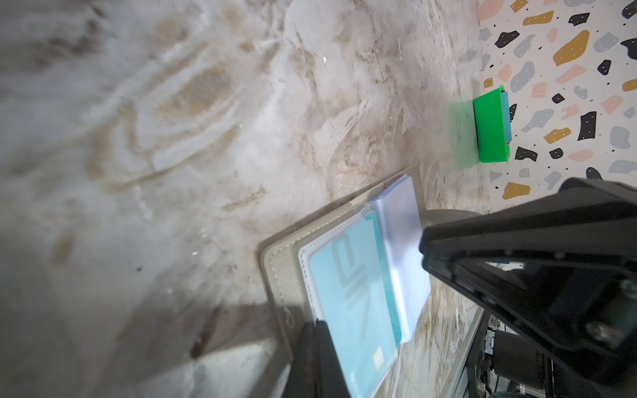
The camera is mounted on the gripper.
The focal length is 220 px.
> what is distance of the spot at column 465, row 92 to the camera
approx. 380 mm
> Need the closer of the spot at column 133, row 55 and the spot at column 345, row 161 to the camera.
the spot at column 133, row 55
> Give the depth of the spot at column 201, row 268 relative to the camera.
approx. 72 mm
